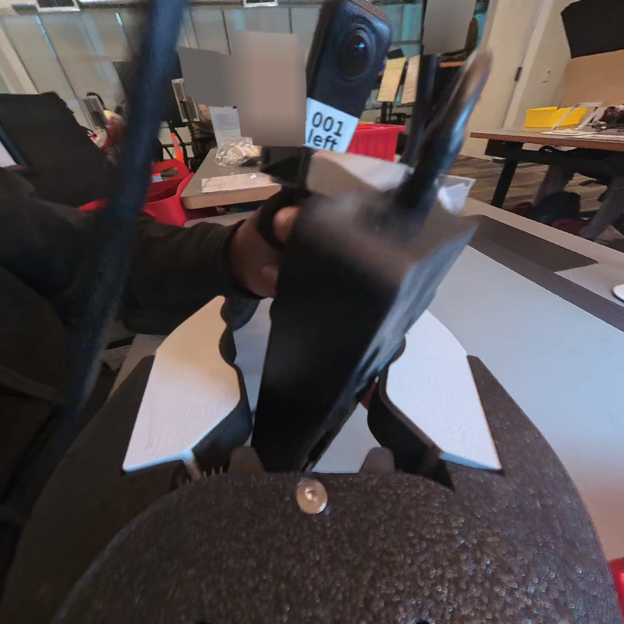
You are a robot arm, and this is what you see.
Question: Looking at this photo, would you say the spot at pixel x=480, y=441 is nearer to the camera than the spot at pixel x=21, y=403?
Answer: yes

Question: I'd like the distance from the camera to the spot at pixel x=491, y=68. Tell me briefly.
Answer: About 414.6 centimetres from the camera.

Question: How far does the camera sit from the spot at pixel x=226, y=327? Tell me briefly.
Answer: Maybe 10.0 centimetres.

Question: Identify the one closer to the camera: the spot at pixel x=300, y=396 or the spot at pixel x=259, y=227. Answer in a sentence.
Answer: Pretty sure it's the spot at pixel x=300, y=396.

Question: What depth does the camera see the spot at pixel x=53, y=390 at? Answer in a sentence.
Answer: The spot at pixel x=53, y=390 sits about 22.4 centimetres away.

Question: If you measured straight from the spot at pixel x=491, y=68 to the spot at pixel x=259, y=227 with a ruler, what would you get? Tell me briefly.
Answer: approx 621.6 centimetres

